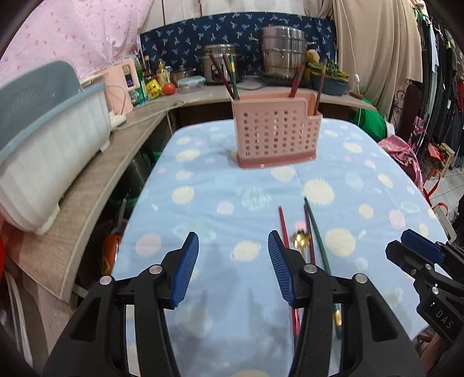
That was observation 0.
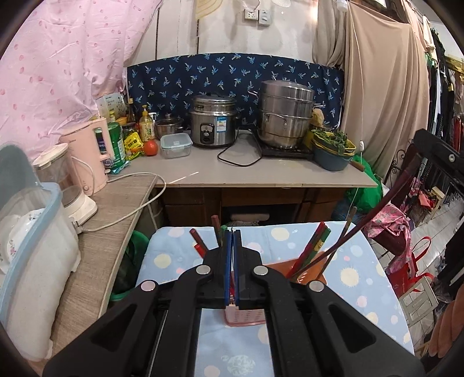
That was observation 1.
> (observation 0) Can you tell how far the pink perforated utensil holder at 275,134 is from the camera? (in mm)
332
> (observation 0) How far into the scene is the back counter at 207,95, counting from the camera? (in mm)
770
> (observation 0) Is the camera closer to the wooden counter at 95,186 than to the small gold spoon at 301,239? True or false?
false
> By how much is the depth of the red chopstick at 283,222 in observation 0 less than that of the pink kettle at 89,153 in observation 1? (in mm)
184
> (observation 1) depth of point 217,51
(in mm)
910
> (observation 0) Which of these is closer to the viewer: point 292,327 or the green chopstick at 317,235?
point 292,327
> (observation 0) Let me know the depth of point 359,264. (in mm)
195
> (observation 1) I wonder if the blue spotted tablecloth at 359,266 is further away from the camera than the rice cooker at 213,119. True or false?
false
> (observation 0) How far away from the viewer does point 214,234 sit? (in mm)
265
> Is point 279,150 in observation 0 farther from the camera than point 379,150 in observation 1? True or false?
false
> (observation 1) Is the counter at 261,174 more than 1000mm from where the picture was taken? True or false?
false
